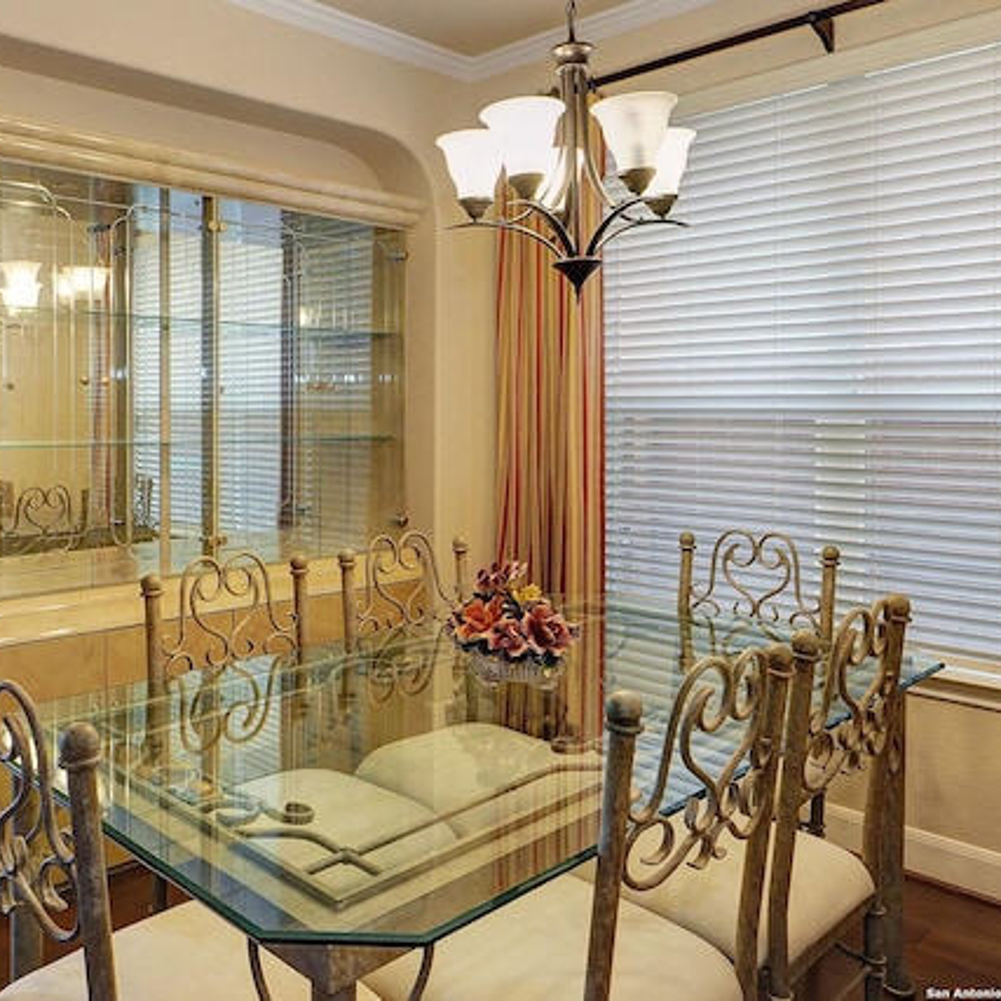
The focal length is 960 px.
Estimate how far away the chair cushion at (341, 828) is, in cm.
154.4
